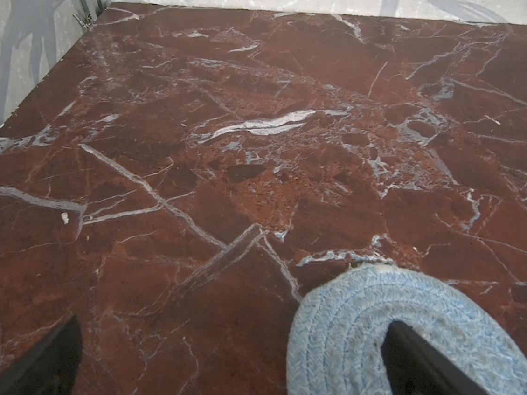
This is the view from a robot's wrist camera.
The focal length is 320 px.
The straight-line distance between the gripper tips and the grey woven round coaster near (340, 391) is 7.9 cm.
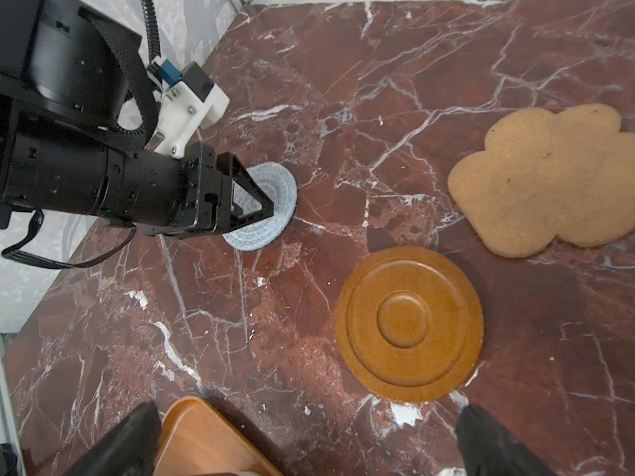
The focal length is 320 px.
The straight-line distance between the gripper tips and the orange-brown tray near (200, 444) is 25.3 cm.
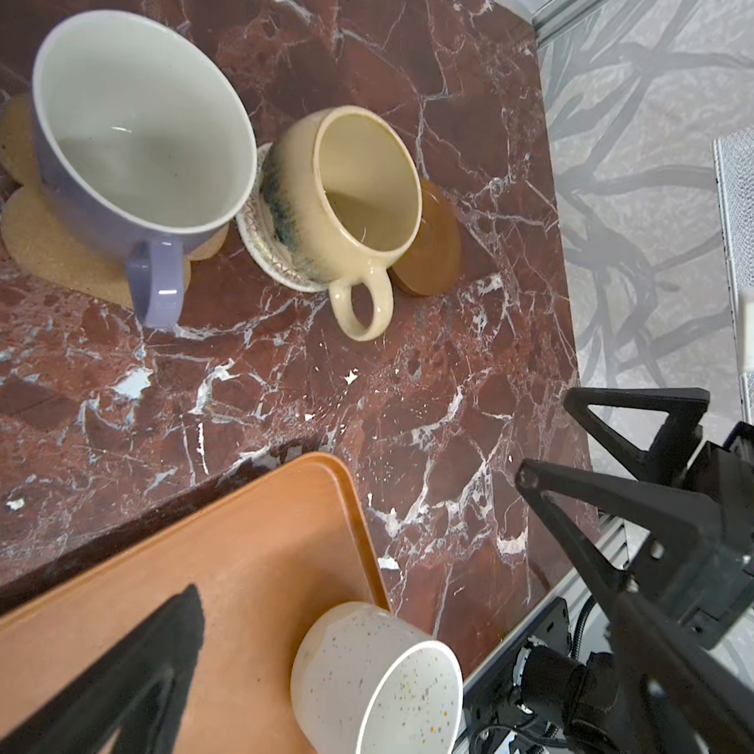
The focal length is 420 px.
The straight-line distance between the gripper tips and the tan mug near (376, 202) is 28.0 cm.
